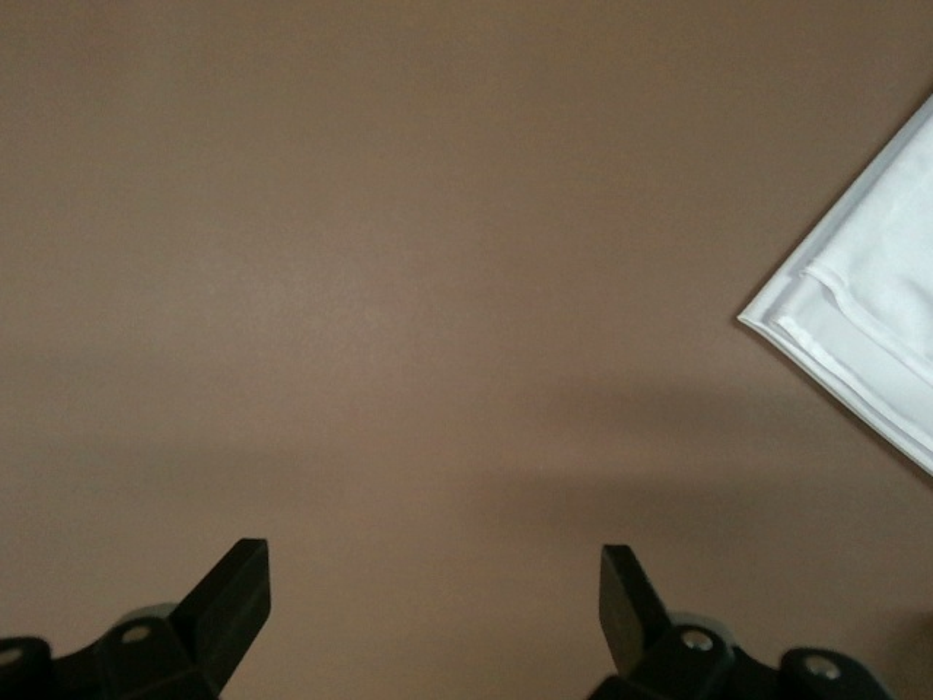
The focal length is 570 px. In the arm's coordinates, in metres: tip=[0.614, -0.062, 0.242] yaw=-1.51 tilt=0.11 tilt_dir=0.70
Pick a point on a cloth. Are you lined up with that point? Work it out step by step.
Cloth: at (875, 337)
Where the gripper would land: (479, 448)
Error right in the image ≈ 0.258 m
Error up in the image ≈ 0.069 m
Image right, in the arm's axes = (cos(yaw), sin(yaw)) = (cos(-1.51), sin(-1.51)) = (0.061, -0.998)
Image up, in the arm's axes = (-sin(yaw), cos(yaw)) = (0.998, 0.061)
Move = error right × image right + error up × image up = 0.258 × (0.061, -0.998) + 0.069 × (0.998, 0.061) = (0.085, -0.253) m
Target = tip + move = (0.614, -0.062) + (0.085, -0.253) = (0.699, -0.315) m
Length of the move = √(0.085² + (-0.253)²) = 0.267 m
Lined up (within 0.02 m)? 0.267 ≥ 0.02, so no
